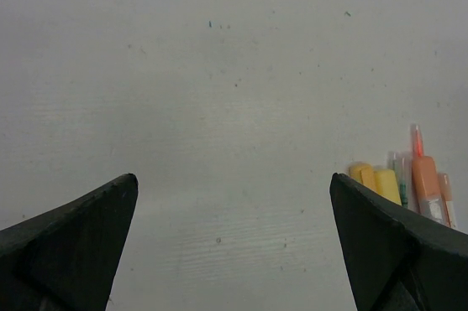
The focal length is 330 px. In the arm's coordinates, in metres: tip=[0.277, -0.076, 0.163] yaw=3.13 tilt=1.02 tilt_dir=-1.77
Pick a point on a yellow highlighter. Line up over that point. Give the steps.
Yellow highlighter: at (361, 171)
Going straight down, the gripper lands at: (193, 174)
Offset right in the image ≈ 0.167 m
Offset up in the image ≈ 0.003 m
Image right, in the arm's axes = (cos(yaw), sin(yaw)) = (cos(3.13), sin(3.13)) = (-1.000, 0.012)
Image up, in the arm's axes = (-sin(yaw), cos(yaw)) = (-0.012, -1.000)
Move = offset right × image right + offset up × image up = 0.167 × (-1.000, 0.012) + 0.003 × (-0.012, -1.000) = (-0.167, -0.001) m
Goal = tip + move = (0.277, -0.076) + (-0.167, -0.001) = (0.110, -0.077) m
Length of the move = √((-0.167)² + (-0.001)²) = 0.167 m
Already lined up (within 0.02 m)? 0.167 ≥ 0.02, so no
